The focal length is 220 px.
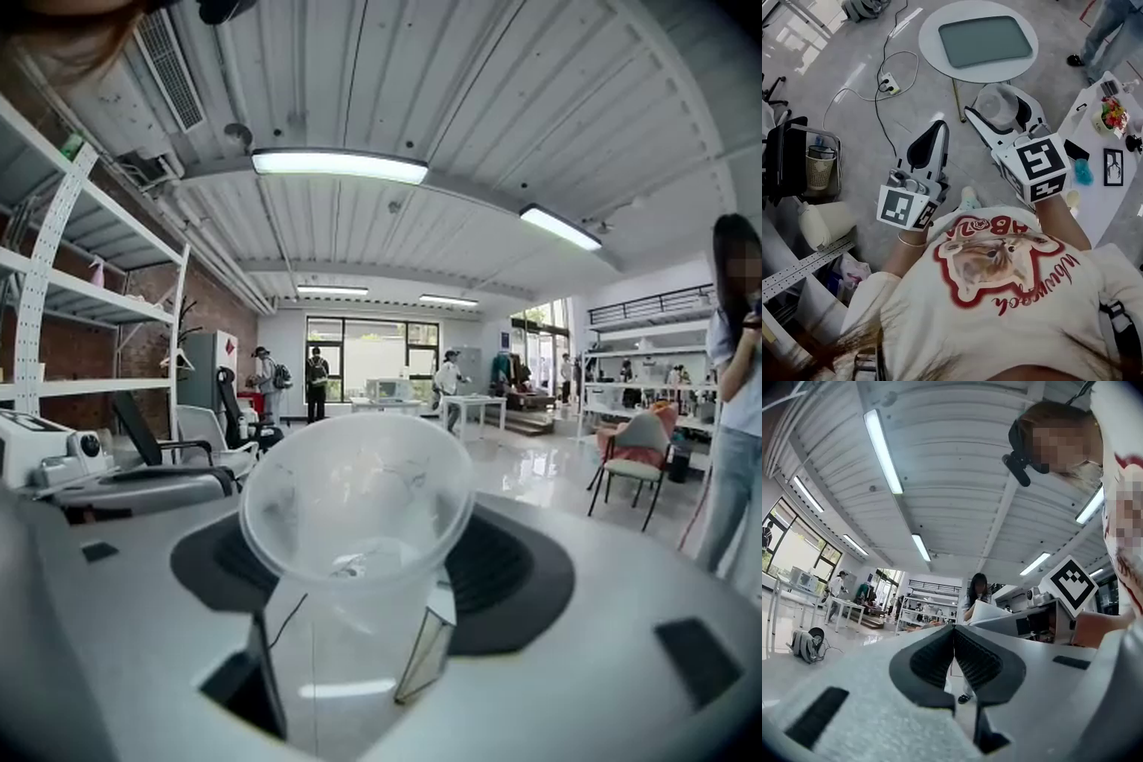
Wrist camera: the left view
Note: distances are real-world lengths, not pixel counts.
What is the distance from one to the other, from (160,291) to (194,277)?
2.319 feet

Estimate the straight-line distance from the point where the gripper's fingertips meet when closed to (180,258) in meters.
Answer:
1.905

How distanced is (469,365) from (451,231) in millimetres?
3570

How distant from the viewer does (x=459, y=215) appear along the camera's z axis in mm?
2148

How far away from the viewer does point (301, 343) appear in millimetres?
4832

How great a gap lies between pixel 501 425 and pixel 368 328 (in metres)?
3.407

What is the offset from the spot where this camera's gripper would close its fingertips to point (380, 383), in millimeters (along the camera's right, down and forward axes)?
(9, -27, 2377)

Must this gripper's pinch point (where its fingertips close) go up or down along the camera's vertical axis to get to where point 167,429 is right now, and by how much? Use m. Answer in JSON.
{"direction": "down", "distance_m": 0.463}

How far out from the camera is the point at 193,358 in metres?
1.824

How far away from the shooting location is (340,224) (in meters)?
2.343

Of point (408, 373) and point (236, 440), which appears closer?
point (236, 440)

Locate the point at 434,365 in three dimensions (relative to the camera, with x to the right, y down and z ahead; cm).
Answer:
(131.8, -37.7, 537.9)

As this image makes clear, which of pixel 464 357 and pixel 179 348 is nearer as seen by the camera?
pixel 179 348

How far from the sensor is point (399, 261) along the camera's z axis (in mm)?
3297

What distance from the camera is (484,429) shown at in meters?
4.456

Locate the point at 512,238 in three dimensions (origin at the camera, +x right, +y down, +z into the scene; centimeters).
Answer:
(176.7, -185.7, 246.5)

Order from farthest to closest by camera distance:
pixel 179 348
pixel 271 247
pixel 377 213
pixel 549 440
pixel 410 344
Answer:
1. pixel 410 344
2. pixel 549 440
3. pixel 271 247
4. pixel 377 213
5. pixel 179 348

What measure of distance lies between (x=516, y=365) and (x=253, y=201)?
637.2 centimetres

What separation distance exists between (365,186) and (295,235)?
4.039 ft

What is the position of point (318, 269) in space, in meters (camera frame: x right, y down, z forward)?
(-0.950, -1.745, 3.212)

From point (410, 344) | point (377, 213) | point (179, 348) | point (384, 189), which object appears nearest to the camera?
point (179, 348)

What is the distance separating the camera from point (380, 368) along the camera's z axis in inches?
203.70

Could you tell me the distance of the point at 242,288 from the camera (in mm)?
3201

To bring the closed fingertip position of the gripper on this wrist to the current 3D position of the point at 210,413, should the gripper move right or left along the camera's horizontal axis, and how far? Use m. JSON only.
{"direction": "left", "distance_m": 1.069}

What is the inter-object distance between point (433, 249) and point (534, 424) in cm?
365.7

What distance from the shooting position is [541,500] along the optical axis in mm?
1661

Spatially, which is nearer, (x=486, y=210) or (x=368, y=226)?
(x=486, y=210)
